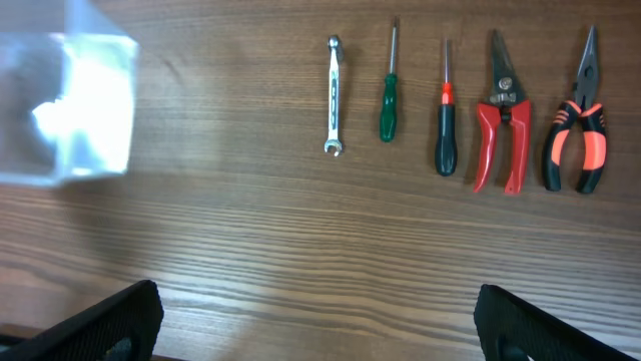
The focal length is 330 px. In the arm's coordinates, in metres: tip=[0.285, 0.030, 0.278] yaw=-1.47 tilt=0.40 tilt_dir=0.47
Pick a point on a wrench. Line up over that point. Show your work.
Wrench: at (333, 141)
Spot straight below the gripper: (356, 194)
Error right in the picture ~ -0.027 m
Error up in the picture ~ 0.061 m
Picture right, in the arm's axes = (cos(yaw), sin(yaw)) = (cos(-1.47), sin(-1.47)) = (0.101, -0.995)
Picture up, in the arm's axes = (-sin(yaw), cos(yaw)) = (0.995, 0.101)
Move = error right * picture right + error up * picture up = -0.027 * (0.101, -0.995) + 0.061 * (0.995, 0.101) = (0.058, 0.033) m
Goal = tip + move = (0.285, 0.030) + (0.058, 0.033) = (0.343, 0.063) m
Length of the move = sqrt(0.058**2 + 0.033**2) = 0.067 m
Lined up to begin with (within 0.02 m)? 0.067 >= 0.02, so no
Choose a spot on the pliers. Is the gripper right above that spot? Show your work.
Pliers: at (506, 108)
Spot straight below the gripper: (356, 194)
Error right in the picture ~ 0.156 m
Error up in the picture ~ 0.094 m
Picture right, in the arm's axes = (cos(yaw), sin(yaw)) = (cos(-1.47), sin(-1.47)) = (0.101, -0.995)
Picture up, in the arm's axes = (-sin(yaw), cos(yaw)) = (0.995, 0.101)
Move = error right * picture right + error up * picture up = 0.156 * (0.101, -0.995) + 0.094 * (0.995, 0.101) = (0.109, -0.146) m
Goal = tip + move = (0.285, 0.030) + (0.109, -0.146) = (0.394, -0.116) m
Length of the move = sqrt(0.109**2 + (-0.146)**2) = 0.182 m
Lined up (within 0.02 m)? 0.182 >= 0.02, so no
